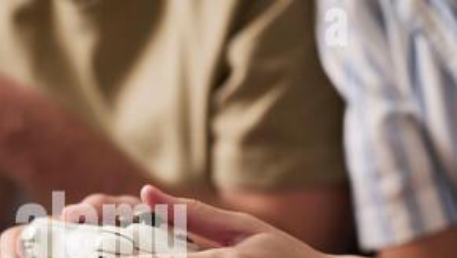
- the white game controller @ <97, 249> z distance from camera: 113.0 cm
